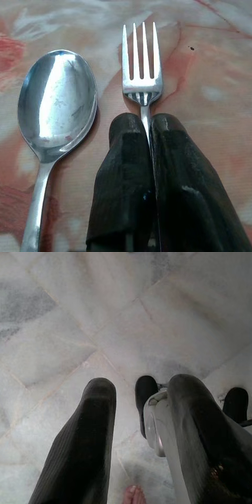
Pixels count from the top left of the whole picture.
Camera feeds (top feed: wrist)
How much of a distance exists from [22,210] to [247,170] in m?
0.103

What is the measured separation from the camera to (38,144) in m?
0.101

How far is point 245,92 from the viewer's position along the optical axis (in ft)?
0.422

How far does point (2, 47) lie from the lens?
0.494 feet

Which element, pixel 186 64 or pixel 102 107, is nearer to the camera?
pixel 102 107

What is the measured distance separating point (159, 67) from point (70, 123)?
2.55 inches

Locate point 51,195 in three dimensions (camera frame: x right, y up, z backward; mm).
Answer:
(-32, -30, -91)

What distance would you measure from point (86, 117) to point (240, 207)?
0.080 meters

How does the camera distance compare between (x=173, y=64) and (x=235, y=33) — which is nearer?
(x=173, y=64)

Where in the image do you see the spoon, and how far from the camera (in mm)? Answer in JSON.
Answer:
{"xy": [54, 115], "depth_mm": 105}

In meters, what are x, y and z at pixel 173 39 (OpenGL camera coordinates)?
(0.035, 0.063, -0.155)

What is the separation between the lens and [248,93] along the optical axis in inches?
5.04

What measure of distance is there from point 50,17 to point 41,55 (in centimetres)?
4.7

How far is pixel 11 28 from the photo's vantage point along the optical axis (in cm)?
16.3

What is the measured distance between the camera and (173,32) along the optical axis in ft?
0.523

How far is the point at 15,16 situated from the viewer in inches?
6.77

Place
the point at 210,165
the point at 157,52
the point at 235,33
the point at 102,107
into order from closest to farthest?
the point at 210,165, the point at 102,107, the point at 157,52, the point at 235,33

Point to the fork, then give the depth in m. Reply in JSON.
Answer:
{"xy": [143, 86], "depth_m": 0.122}

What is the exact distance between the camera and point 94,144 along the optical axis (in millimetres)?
104
